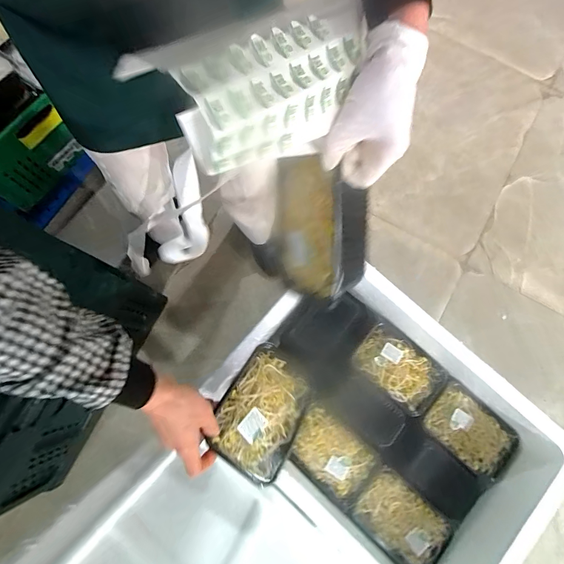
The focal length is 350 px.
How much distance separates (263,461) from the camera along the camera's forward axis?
0.489 meters

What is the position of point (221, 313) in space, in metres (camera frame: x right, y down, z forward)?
(-0.193, 0.099, 1.111)

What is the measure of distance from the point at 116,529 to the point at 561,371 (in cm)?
131.3

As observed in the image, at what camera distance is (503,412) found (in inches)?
27.38

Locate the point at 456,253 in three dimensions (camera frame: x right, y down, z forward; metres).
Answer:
(0.611, -0.101, 1.227)

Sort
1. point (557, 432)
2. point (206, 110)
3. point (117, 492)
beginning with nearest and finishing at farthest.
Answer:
point (206, 110), point (117, 492), point (557, 432)

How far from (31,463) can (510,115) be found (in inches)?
74.17

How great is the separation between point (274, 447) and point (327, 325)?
0.335m

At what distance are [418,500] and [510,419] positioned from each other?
244 mm

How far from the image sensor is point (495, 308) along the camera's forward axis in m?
1.192

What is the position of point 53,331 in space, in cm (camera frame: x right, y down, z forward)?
(-20.0, 4.3, 30.6)

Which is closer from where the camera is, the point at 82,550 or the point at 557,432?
the point at 82,550

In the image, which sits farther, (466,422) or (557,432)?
(466,422)

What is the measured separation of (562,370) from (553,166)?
28.73 inches

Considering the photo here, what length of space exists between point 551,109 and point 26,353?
1791 mm

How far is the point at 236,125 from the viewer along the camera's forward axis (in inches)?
9.89

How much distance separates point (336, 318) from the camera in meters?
0.786

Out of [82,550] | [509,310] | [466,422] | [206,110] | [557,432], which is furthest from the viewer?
[509,310]

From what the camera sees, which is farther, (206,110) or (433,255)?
(433,255)

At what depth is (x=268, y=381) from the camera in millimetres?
538

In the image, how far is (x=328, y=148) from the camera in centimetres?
33.1

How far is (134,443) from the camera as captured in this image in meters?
1.141

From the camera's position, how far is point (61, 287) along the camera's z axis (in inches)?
13.16
